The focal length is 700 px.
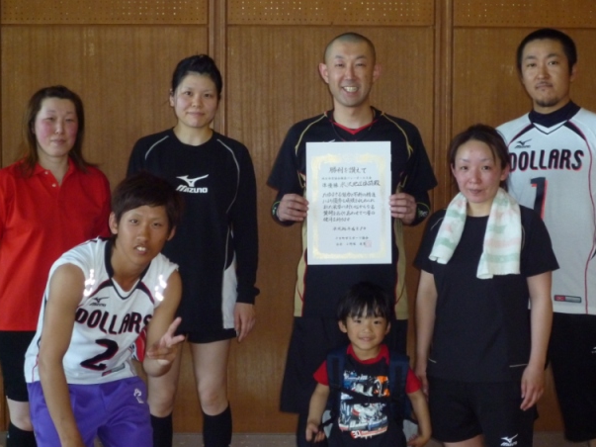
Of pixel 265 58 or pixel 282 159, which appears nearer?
pixel 282 159

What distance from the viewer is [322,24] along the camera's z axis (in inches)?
157

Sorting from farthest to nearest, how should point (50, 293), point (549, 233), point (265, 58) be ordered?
point (265, 58)
point (549, 233)
point (50, 293)

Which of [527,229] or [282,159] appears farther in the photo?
[282,159]

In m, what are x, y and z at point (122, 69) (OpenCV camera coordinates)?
(-1.00, -0.88, 4.01)

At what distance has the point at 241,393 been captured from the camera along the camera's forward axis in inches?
163

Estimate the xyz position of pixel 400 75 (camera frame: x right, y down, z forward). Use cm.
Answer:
(59, -85, 402)

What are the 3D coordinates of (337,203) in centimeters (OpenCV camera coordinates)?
(17, -9, 300)

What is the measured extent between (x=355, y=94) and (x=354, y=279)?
776mm

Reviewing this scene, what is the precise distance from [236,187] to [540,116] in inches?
53.8

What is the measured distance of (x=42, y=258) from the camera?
2.94 metres

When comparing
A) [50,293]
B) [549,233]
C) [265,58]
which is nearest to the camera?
[50,293]

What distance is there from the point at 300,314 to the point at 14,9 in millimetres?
2479

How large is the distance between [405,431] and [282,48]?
2.24 m

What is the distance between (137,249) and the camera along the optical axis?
2401 mm

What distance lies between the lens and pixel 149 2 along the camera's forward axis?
398 cm

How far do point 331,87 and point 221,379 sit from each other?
1375mm

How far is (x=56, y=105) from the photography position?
3.04 metres

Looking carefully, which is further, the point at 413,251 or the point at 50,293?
the point at 413,251

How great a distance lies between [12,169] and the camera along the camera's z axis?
119 inches

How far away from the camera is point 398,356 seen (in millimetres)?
2776

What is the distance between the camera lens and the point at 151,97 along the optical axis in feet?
13.2

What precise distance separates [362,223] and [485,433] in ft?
3.18
